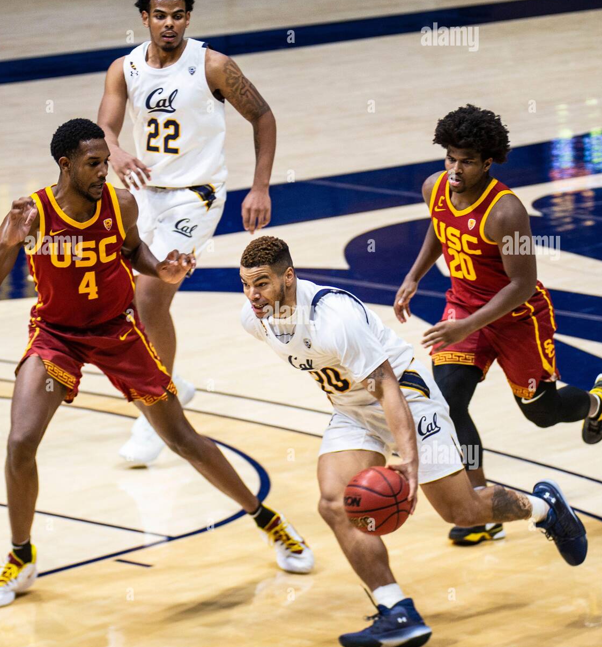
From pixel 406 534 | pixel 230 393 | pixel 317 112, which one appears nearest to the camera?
pixel 406 534

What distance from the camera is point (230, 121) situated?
1451 centimetres

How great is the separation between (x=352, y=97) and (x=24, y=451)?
10.4 meters

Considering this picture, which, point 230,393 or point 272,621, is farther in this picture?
point 230,393

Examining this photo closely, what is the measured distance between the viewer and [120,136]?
528 inches

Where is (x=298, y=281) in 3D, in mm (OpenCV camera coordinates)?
(-8, -149, 5096)

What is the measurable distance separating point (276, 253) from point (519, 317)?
147 centimetres

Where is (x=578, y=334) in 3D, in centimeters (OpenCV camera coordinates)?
(163, 7, 839)

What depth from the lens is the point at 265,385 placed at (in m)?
7.78

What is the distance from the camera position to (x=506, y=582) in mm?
5447

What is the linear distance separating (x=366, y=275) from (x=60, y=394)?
446 centimetres

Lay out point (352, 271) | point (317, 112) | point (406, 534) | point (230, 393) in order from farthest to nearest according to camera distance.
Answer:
point (317, 112)
point (352, 271)
point (230, 393)
point (406, 534)

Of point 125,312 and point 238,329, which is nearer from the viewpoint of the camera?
point 125,312

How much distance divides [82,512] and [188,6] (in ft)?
8.04

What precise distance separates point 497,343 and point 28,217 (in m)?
2.04

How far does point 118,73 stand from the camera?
699 cm

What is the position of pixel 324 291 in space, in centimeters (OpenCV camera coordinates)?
(8, -11, 507)

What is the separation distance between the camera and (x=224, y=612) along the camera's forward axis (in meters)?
5.24

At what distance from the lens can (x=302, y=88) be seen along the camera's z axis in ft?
51.4

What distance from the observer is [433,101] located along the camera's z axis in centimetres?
1466

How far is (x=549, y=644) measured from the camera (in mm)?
4860

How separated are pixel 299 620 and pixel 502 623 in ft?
2.38

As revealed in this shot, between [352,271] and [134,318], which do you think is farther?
[352,271]
